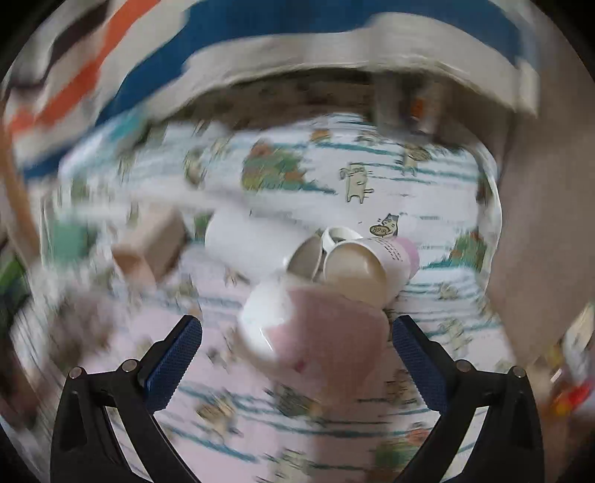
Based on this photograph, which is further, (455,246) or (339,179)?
(455,246)

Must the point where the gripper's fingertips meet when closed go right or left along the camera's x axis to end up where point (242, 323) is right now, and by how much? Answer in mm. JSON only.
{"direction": "left", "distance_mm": 38}

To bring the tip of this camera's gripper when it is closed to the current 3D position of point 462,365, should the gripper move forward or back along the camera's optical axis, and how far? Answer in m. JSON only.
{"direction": "back", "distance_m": 0.070}

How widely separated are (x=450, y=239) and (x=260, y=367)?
301 millimetres

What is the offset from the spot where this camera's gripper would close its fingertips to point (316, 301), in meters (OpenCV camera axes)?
(0.011, -0.004, 0.016)

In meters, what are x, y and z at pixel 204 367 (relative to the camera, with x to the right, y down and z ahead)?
(-0.090, 0.113, 0.187)

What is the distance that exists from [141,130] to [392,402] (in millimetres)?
537

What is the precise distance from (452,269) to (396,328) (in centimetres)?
26.6

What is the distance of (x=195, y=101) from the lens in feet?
1.093

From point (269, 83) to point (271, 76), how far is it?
0.014 m

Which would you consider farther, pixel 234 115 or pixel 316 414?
pixel 234 115

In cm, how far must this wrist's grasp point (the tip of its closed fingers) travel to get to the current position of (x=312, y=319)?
1.2

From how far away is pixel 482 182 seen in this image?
0.225 metres

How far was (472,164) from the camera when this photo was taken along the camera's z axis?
215 millimetres

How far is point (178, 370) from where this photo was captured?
7.6 cm

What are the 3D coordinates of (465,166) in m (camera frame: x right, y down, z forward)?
(0.214, -0.108, 0.219)

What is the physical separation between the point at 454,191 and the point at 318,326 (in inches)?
10.00

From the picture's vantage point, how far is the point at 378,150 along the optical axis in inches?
8.96

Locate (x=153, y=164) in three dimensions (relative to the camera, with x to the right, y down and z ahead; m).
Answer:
(-0.199, -0.119, 0.253)

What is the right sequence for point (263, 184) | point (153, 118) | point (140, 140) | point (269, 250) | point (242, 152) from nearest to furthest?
point (269, 250)
point (242, 152)
point (263, 184)
point (153, 118)
point (140, 140)

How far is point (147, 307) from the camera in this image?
238 millimetres

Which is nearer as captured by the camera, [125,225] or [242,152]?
[242,152]

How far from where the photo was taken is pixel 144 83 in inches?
8.59

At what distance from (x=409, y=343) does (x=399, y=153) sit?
218 millimetres

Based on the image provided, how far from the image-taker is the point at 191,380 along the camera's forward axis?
0.175m

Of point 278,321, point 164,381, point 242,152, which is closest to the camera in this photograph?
point 164,381

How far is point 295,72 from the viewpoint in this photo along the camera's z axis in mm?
301
